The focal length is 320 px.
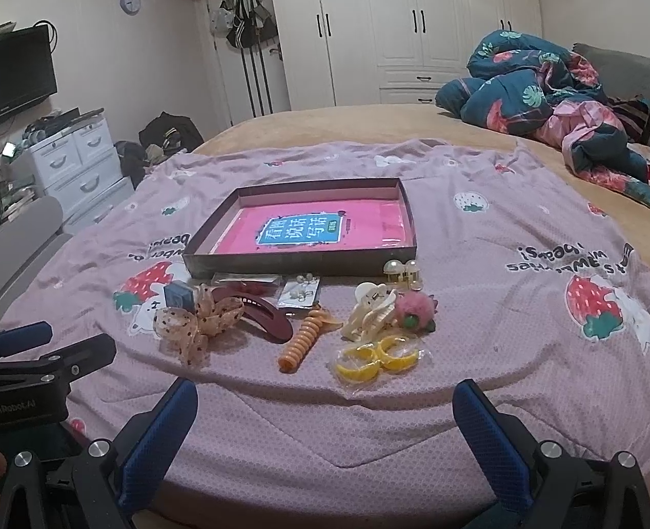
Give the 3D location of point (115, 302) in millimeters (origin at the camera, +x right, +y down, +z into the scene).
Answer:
(-299, 47, 376)

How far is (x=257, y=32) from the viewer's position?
8.385ft

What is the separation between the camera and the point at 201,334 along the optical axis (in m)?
0.283

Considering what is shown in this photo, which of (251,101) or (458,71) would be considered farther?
(251,101)

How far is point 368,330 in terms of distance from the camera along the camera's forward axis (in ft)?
0.940

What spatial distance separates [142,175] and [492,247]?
185.7 centimetres

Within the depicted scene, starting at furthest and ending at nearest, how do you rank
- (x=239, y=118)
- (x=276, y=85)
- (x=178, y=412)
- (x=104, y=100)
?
(x=239, y=118), (x=276, y=85), (x=104, y=100), (x=178, y=412)

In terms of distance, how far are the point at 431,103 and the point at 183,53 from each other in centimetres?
243.1

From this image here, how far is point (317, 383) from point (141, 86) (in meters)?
2.765

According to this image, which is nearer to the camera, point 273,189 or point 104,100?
point 273,189

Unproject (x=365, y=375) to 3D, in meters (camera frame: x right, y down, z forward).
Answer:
(0.033, 0.089, 0.243)

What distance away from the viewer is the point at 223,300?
312 millimetres

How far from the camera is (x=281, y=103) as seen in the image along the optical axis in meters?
3.070

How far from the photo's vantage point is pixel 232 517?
7.52 inches

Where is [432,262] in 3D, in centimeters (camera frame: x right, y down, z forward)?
(13.3, -0.4, 37.5)

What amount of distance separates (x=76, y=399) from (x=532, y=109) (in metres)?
1.413

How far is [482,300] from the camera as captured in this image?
0.308 m

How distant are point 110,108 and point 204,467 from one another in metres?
2.455

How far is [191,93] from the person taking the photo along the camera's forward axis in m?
2.661

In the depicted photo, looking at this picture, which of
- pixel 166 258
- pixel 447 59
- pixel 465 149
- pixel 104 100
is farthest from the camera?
pixel 447 59

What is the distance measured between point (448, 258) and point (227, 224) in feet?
1.195

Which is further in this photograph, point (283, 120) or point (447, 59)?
point (447, 59)

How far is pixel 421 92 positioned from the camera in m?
2.373
